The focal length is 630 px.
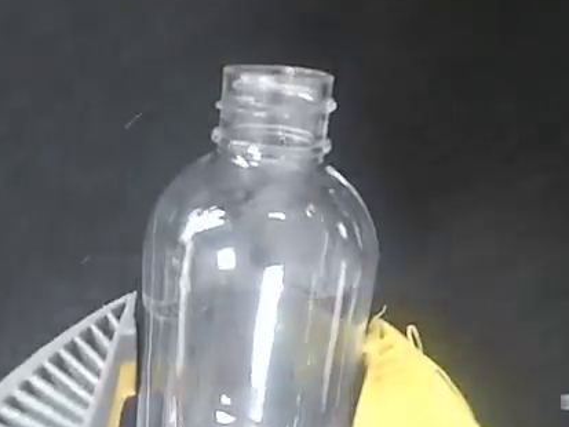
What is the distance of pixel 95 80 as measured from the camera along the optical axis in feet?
0.498

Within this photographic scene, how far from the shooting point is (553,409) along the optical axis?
6.94 inches

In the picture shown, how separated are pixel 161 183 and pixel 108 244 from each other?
24 mm

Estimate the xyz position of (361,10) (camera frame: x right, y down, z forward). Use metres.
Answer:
(0.017, -0.046, 0.146)

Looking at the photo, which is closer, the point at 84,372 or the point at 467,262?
the point at 84,372

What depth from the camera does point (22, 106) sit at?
0.154m

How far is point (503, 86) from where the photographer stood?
0.151 metres

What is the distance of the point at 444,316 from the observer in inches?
6.65

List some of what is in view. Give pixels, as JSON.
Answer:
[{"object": "clear uncapped bottle", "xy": [251, 261]}]

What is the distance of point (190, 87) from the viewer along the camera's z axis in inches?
5.98

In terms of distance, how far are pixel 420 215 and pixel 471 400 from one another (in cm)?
5.5

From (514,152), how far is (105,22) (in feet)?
0.334

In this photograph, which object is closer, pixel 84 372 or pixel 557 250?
pixel 84 372

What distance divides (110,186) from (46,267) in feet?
0.103

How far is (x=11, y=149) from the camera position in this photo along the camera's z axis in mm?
158

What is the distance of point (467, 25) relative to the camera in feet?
0.482

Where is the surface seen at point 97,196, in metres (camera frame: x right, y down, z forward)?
(-0.049, -0.005, 0.161)
